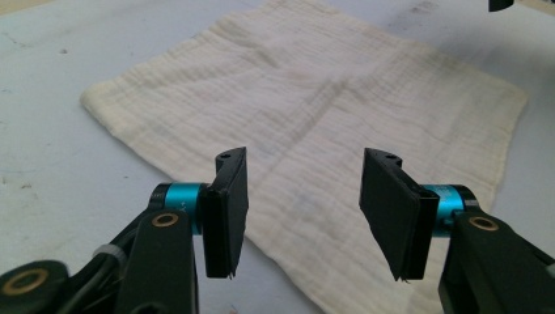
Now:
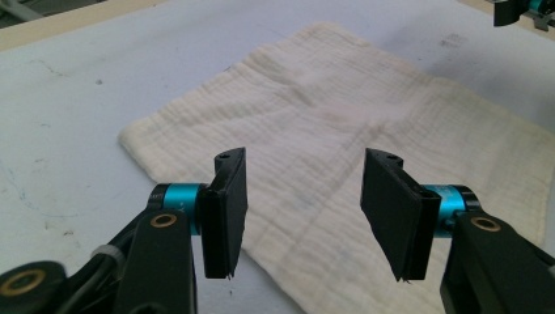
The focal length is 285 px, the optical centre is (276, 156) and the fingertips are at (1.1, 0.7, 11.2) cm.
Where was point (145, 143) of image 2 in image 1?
[107, 103]
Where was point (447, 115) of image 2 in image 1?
[413, 73]
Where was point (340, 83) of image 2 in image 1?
[307, 46]
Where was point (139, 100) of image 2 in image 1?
[103, 65]
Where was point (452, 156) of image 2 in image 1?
[416, 109]
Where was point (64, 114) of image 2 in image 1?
[26, 81]
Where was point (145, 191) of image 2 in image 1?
[106, 146]
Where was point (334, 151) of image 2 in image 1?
[296, 105]
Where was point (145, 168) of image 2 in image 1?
[106, 125]
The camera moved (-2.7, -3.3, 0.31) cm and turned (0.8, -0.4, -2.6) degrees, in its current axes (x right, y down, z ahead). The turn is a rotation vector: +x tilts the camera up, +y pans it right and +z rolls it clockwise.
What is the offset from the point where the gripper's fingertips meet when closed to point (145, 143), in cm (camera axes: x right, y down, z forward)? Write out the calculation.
Same point in image 1: (107, 103)
Lens distortion: small
With the camera's turn undone = (107, 103) rotated by (-0.8, 0.4, 2.6) degrees = (113, 100)
Parallax in y = 100 - 143 = -43 px
Pixels from centre = 100 - 156 = -56 px
Depth = (focal length × move down - pixels from centre × move ahead) / parallax = (285 × (-3.3) - (-56) × 0.31) / (-43) = (-940.5 - (-17.36)) / (-43) = -923.14 / (-43) = 21.5 cm
Right of the camera = (x - centre x) × depth / focal length = (145 - 276) × 21.5 / 285 = -9.9 cm
Down from the camera = (y - centre y) × depth / focal length = (143 - 156) × 21.5 / 285 = -1.0 cm
From the fingertips = (right, down, depth) - fingertips = (-9.9, -1.0, 21.5) - (1.1, 0.7, 11.2) = (-11.0, -1.7, 10.3) cm
Between the fingers? no
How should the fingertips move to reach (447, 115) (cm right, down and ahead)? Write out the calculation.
Same point in image 1: (413, 73)
Lens distortion: small
With the camera's turn undone = (413, 73) rotated by (-0.8, 0.4, 2.6) degrees = (418, 83)
Parallax in y = 83 - 115 = -32 px
Pixels from centre = 83 - 156 = -73 px
Depth = (focal length × move down - pixels from centre × move ahead) / parallax = (285 × (-3.3) - (-73) × 0.31) / (-32) = (-940.5 - (-22.63)) / (-32) = -917.87 / (-32) = 28.7 cm
Right of the camera ≈ 17.4 cm
Down from the camera ≈ -4.1 cm
From the fingertips = (right, down, depth) - fingertips = (17.4, -4.1, 28.7) - (1.1, 0.7, 11.2) = (16.3, -4.8, 17.5) cm
Between the fingers? no
